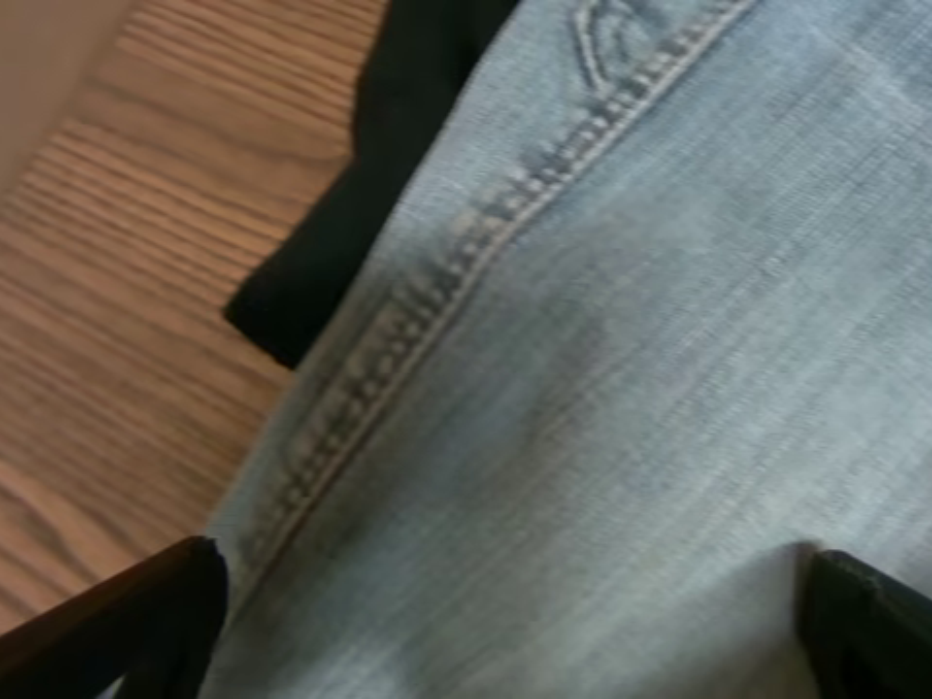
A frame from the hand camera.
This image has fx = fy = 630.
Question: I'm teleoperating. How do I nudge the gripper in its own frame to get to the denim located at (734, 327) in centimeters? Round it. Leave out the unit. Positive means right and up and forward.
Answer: 4, 3, 3

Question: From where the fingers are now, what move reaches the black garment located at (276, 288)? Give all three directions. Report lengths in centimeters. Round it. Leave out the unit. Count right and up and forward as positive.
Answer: -5, 3, 5

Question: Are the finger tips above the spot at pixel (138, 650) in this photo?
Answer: yes

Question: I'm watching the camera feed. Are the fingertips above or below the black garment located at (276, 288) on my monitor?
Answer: below

